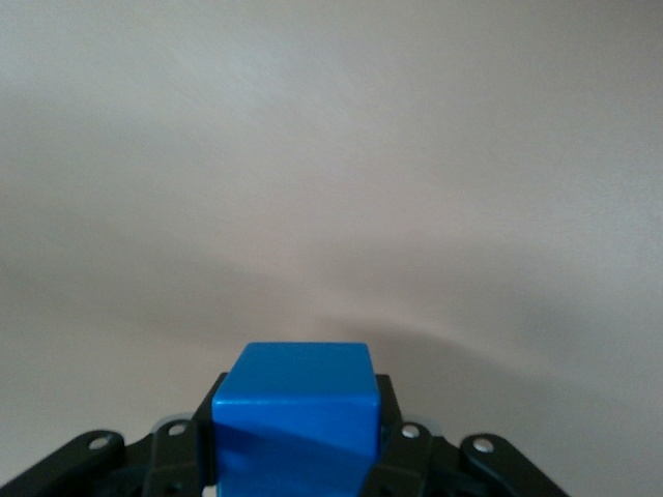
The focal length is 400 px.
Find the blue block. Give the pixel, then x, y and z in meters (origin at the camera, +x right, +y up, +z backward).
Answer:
(296, 419), at (-0.011, -0.049, -0.114)

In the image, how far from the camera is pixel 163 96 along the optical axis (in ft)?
0.804

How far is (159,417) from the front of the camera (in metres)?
0.289

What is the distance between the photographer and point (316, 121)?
0.235m

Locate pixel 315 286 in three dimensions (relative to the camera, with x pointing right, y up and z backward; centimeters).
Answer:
(-1.2, -2.3, -25.3)

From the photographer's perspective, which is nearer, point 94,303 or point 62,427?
point 94,303

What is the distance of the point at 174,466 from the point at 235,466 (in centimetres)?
2.5

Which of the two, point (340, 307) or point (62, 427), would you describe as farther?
point (62, 427)

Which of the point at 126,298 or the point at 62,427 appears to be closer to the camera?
the point at 126,298

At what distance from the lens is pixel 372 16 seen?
220mm

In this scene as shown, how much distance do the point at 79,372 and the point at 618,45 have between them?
1.304 feet

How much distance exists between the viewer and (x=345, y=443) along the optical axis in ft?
0.379

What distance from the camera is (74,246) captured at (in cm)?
27.3

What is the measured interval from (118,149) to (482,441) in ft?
0.850

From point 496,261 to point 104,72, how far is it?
26.7 cm

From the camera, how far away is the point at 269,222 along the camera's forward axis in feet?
0.820

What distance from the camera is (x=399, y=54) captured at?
0.222 meters

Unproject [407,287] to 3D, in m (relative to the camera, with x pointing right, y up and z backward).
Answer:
(0.045, -0.023, -0.245)
